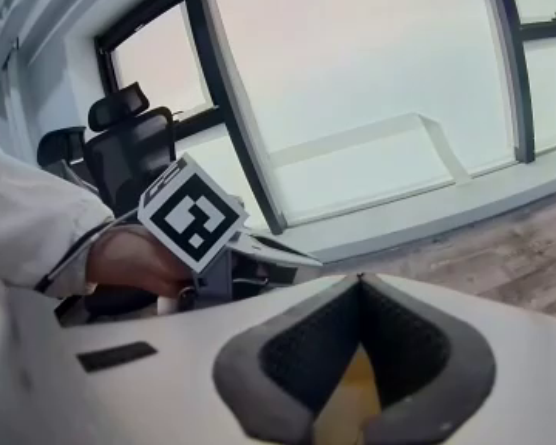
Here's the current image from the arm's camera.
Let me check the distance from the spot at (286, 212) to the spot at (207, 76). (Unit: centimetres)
I get 97.7cm.
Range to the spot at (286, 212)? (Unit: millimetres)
1613mm or so.
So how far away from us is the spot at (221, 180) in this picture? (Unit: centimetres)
Depth: 160.5cm.
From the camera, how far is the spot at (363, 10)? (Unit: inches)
That's 33.3in.
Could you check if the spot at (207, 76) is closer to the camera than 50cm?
no
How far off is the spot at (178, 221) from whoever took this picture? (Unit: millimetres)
Somewhere near 194mm.
